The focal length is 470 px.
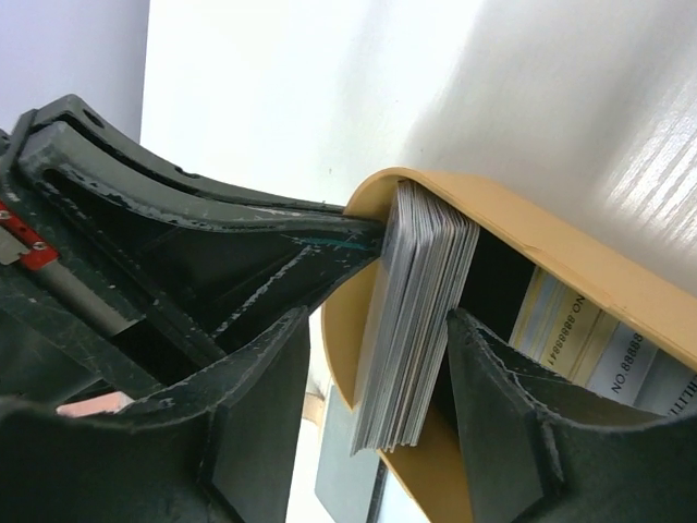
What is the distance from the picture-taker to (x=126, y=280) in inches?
5.50

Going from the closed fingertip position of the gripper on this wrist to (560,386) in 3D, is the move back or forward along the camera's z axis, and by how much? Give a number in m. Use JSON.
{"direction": "back", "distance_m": 0.067}

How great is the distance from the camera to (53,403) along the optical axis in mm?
154

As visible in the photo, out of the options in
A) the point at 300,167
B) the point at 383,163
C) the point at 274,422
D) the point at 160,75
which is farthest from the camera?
the point at 160,75

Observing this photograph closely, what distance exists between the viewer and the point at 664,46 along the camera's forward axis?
0.12 metres

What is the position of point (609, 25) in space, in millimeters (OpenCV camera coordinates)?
(79, -71, 136)

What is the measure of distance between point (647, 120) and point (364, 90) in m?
0.14

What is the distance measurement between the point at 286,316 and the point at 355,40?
0.17 metres

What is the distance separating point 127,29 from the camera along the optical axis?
1.967ft

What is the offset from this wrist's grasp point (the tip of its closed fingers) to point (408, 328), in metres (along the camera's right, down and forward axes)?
(0.012, 0.006, 0.013)

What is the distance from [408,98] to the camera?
8.31 inches

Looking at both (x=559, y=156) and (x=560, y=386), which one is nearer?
(x=560, y=386)

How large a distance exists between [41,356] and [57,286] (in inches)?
1.22

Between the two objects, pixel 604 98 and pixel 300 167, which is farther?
pixel 300 167

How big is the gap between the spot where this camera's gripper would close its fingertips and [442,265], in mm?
27

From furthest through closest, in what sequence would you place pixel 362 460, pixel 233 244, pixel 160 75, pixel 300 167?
pixel 160 75 → pixel 300 167 → pixel 362 460 → pixel 233 244

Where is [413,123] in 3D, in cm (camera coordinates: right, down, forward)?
(2.9, -6.2, 21.1)

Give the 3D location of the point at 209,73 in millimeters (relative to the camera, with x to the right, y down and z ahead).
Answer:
(-119, -163, 416)

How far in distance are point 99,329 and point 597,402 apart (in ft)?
0.42

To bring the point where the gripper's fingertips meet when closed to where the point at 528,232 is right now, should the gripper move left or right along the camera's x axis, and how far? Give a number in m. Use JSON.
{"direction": "right", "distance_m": 0.041}

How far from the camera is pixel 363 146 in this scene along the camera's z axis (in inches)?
9.57

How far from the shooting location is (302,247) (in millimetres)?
175

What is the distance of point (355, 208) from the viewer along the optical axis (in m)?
0.18

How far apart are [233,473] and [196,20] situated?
1.491ft

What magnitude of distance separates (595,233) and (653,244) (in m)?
0.02

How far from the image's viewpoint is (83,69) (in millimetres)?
609

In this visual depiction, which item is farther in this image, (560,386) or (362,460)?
(362,460)
